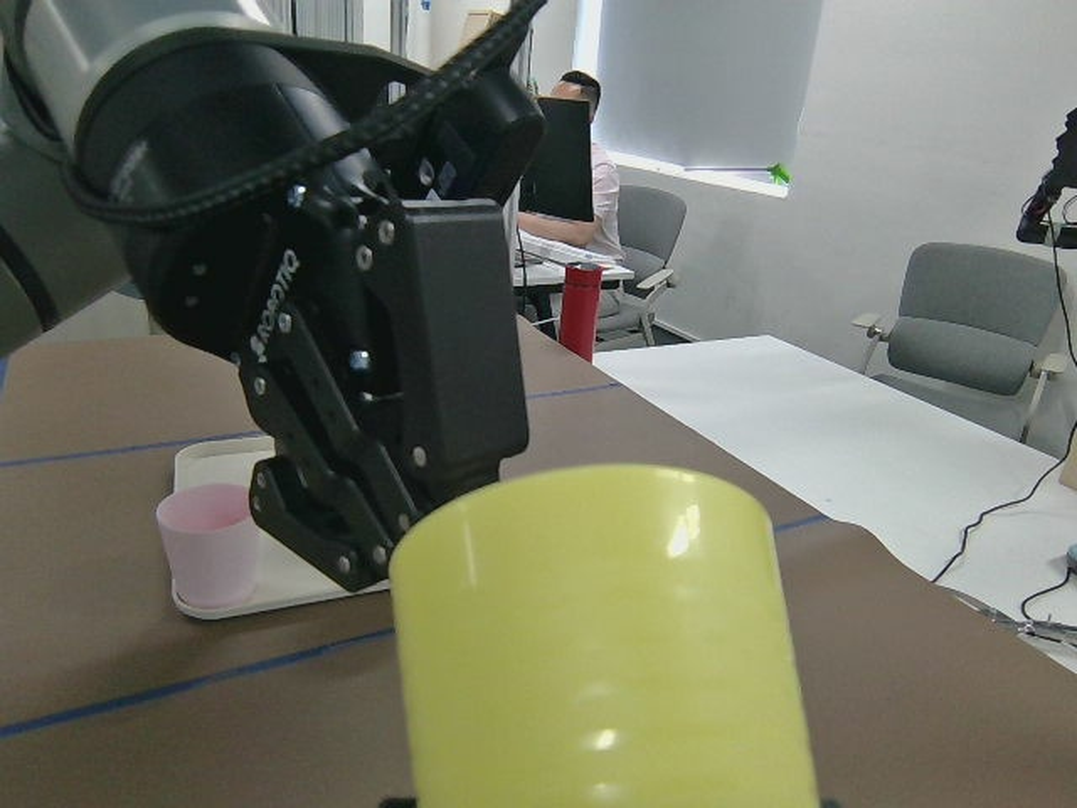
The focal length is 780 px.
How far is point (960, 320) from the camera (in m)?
2.451
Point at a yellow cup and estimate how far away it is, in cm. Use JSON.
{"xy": [596, 647], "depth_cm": 12.4}
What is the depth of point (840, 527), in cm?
81.6
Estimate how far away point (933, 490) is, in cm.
114.6
